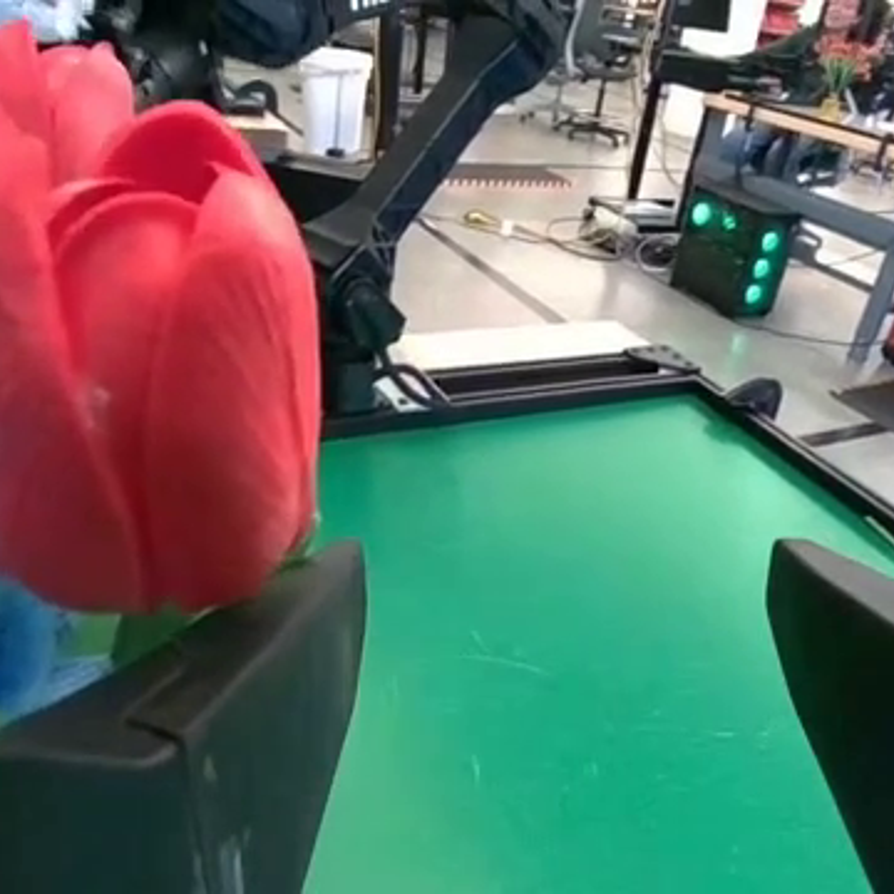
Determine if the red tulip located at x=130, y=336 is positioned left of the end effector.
yes
